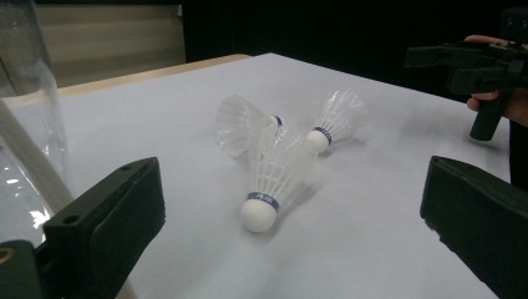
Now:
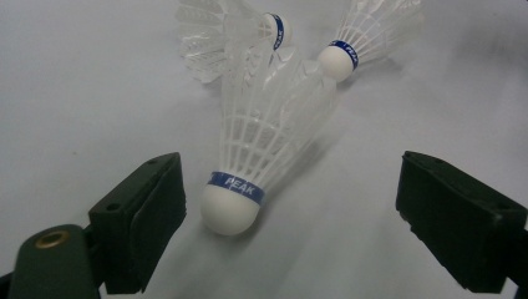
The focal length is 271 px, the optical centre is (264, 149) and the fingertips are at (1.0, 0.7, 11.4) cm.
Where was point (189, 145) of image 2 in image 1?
[227, 190]
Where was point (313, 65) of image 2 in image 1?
[299, 134]
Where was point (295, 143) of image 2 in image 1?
[295, 177]
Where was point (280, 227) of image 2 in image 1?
[292, 231]
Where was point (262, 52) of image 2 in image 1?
[271, 129]
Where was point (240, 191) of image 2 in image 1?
[265, 200]
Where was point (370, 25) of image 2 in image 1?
[335, 117]
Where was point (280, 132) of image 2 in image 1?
[285, 169]
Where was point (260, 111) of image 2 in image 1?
[273, 158]
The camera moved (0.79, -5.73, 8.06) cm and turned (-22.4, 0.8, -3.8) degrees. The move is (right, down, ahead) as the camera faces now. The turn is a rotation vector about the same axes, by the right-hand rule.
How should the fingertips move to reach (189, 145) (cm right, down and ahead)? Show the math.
Match in image 1: (227, 190)
Lens distortion: small
With the camera's turn undone = (227, 190) rotated by (22.4, -0.8, 3.8) degrees = (223, 80)
Parallax in y = 80 − 145 = -65 px
Pixels from centre = 80 − 149 = -69 px
Depth = (focal length × move down − pixels from centre × move ahead) ÷ parallax = (271 × (-5.73) − (-69) × 8.06) ÷ (-65) = (-1552.83 − (-556.14)) ÷ (-65) = -996.69 ÷ (-65) = 15.3 cm
Right of the camera = (x − centre x) × depth ÷ focal length = (189 − 264) × 15.3 ÷ 271 = -4.2 cm
Down from the camera = (y − centre y) × depth ÷ focal length = (145 − 149) × 15.3 ÷ 271 = -0.2 cm
Offset = (right, down, depth) − fingertips = (-4.2, -0.2, 15.3) − (1.0, 0.7, 11.4) = (-5.2, -0.9, 3.9) cm
Would the fingertips close on that exact spot? no
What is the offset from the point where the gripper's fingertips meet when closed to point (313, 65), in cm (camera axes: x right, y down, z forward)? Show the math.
Match in image 1: (299, 134)
Lens distortion: small
With the camera's turn undone = (299, 134) rotated by (22.4, -0.8, 3.8) degrees = (303, 22)
Parallax in y = 22 − 65 = -43 px
Pixels from centre = 22 − 149 = -127 px
Depth = (focal length × move down − pixels from centre × move ahead) ÷ parallax = (271 × (-5.73) − (-127) × 8.06) ÷ (-43) = (-1552.83 − (-1023.62)) ÷ (-43) = -529.21 ÷ (-43) = 12.3 cm
Right of the camera = (x − centre x) × depth ÷ focal length = (313 − 264) × 12.3 ÷ 271 = 2.2 cm
Down from the camera = (y − centre y) × depth ÷ focal length = (65 − 149) × 12.3 ÷ 271 = -3.8 cm
Offset = (right, down, depth) − fingertips = (2.2, -3.8, 12.3) − (1.0, 0.7, 11.4) = (1.2, -4.5, 0.9) cm
Would the fingertips close on that exact spot? no
